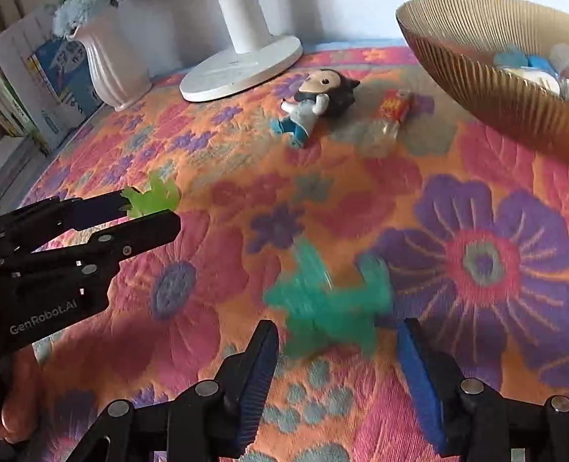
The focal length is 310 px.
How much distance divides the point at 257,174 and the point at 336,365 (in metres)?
0.14

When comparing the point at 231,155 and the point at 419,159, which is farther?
the point at 231,155

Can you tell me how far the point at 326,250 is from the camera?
6.00 inches

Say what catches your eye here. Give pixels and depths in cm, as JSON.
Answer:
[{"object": "doll", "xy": [319, 100], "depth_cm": 19.4}, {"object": "ribbed white vase", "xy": [113, 57], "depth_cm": 36.2}, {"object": "ribbed gold bowl", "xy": [533, 103], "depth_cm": 9.3}]

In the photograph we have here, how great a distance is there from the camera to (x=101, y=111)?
0.46 meters

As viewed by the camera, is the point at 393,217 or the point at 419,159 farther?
the point at 419,159

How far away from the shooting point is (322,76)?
20.6 centimetres

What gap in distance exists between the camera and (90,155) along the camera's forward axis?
13.51 inches

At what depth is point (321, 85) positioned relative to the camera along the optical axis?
20.2 cm

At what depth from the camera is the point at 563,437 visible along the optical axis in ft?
0.12

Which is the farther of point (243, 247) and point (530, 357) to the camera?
point (243, 247)

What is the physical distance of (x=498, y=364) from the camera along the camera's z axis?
0.302 feet

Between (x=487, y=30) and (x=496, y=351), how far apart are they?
0.999 ft

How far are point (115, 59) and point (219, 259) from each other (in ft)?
1.33

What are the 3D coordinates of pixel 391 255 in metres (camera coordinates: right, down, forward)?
(0.050, 0.011, 0.139)

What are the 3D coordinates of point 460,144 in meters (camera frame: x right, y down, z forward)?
(0.111, -0.058, 0.171)

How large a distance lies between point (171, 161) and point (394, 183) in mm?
186

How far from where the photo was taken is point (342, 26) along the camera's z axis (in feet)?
1.18
